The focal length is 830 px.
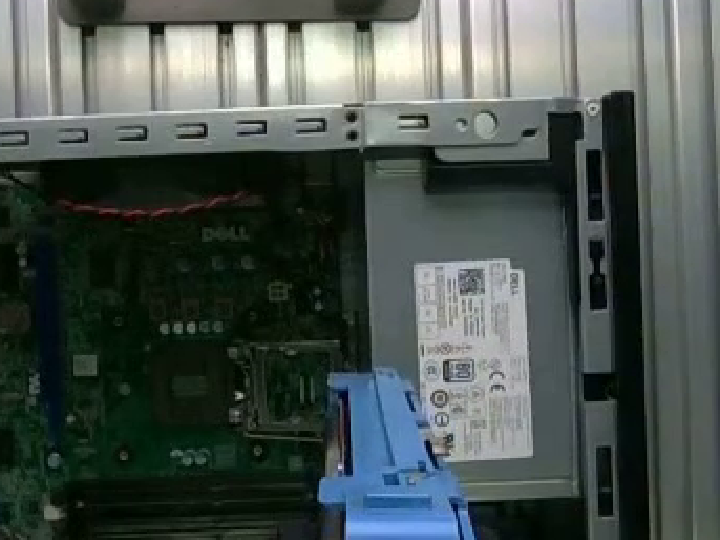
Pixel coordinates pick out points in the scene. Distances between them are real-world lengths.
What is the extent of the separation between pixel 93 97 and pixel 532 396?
0.999 feet

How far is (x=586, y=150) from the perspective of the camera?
31.5cm

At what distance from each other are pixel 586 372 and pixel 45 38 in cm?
35.3

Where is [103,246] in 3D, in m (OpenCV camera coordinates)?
(-0.142, -0.013, 0.457)

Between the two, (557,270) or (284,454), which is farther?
(284,454)

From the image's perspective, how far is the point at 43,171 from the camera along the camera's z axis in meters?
0.317

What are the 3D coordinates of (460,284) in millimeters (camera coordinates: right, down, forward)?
(39, 5, 324)

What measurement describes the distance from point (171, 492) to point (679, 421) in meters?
0.295

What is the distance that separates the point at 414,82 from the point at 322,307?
14.1 centimetres

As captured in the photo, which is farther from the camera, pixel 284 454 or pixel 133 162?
pixel 284 454

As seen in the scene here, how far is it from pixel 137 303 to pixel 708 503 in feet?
1.149

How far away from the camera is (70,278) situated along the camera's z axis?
1.497ft

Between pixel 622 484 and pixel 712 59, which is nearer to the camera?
pixel 622 484

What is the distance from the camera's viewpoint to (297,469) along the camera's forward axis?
46.4 centimetres

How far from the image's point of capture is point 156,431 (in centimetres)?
46.2

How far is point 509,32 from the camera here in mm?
481

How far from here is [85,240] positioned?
45.6 centimetres

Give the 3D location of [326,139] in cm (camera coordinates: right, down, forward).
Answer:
(-1.2, -4.8, 30.5)

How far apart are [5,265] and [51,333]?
0.147ft

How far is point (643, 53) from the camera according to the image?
485 millimetres

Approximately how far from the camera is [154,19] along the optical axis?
46.7 centimetres
